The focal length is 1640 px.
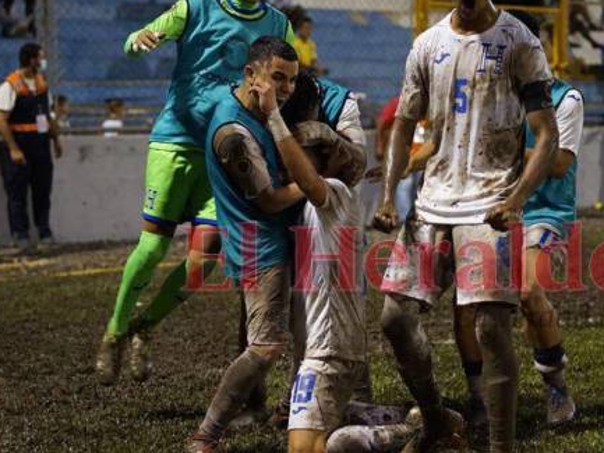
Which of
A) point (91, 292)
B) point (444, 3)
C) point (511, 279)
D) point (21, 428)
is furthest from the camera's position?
point (444, 3)

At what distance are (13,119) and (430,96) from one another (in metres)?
9.88

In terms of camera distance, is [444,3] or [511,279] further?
[444,3]

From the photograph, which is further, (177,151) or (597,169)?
(597,169)

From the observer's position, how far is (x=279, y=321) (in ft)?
22.1

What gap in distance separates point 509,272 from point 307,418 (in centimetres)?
120

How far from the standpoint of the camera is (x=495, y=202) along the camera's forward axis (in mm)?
6125

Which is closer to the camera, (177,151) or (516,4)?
(177,151)

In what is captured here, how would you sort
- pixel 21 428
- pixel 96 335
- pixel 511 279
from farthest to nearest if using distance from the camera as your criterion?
pixel 96 335 → pixel 21 428 → pixel 511 279

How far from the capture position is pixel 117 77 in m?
16.9

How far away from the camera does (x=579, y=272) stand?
12.4 m

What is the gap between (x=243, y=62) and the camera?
816 centimetres

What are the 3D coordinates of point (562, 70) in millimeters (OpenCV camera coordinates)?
(3174, -1901, 19824)

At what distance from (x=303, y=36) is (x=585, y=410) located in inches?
403

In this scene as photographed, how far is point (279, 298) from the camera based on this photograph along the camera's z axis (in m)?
6.77

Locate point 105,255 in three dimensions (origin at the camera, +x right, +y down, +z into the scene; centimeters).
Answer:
(-182, 27, 1529)

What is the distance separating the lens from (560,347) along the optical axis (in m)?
7.60

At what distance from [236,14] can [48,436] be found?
2.29 m

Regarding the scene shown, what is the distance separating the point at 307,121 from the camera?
6.80m

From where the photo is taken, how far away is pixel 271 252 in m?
6.76

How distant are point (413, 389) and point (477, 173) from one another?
0.94m

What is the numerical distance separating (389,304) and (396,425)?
89 centimetres

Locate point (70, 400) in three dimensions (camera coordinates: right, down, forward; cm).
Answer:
(-114, 86, 812)
